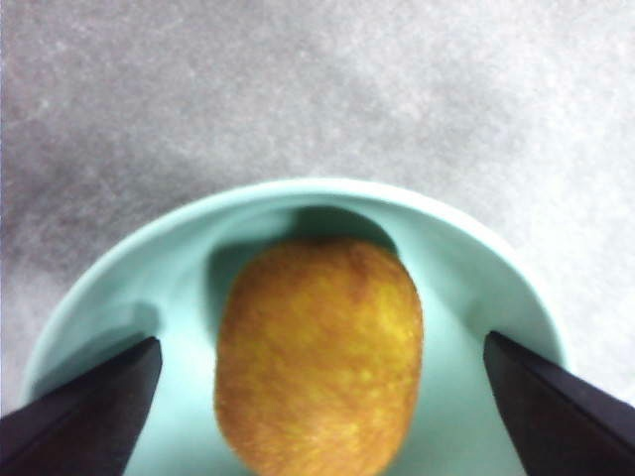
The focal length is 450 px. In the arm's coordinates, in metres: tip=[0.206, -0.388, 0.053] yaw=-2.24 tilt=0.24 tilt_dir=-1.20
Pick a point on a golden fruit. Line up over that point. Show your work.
Golden fruit: at (317, 352)
Going straight down, the gripper lands at: (328, 346)
Error right in the picture ≈ -0.004 m
Error up in the picture ≈ 0.003 m
Picture right, in the arm's axes = (cos(yaw), sin(yaw)) = (cos(-2.24), sin(-2.24)) = (-0.620, -0.784)
Picture up, in the arm's axes = (-sin(yaw), cos(yaw)) = (0.784, -0.620)
Move = error right * picture right + error up * picture up = -0.004 * (-0.620, -0.784) + 0.003 * (0.784, -0.620) = (0.005, 0.001) m
Goal = tip + move = (0.206, -0.388) + (0.005, 0.001) = (0.211, -0.387) m
Length of the move = sqrt(0.005^2 + 0.001^2) = 0.005 m
Lined up before moving (within 0.02 m)? 0.005 < 0.02, so yes
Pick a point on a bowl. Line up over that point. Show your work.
Bowl: at (466, 248)
Going straight down, the gripper lands at: (328, 346)
Error right in the picture ≈ 0.038 m
Error up in the picture ≈ 0.026 m
Picture right, in the arm's axes = (cos(yaw), sin(yaw)) = (cos(-2.24), sin(-2.24)) = (-0.620, -0.784)
Picture up, in the arm's axes = (-sin(yaw), cos(yaw)) = (0.784, -0.620)
Move = error right * picture right + error up * picture up = 0.038 * (-0.620, -0.784) + 0.026 * (0.784, -0.620) = (-0.003, -0.046) m
Goal = tip + move = (0.206, -0.388) + (-0.003, -0.046) = (0.203, -0.434) m
Length of the move = sqrt((-0.003)^2 + (-0.046)^2) = 0.046 m
Lined up before moving (within 0.02 m)? 0.046 >= 0.02, so no
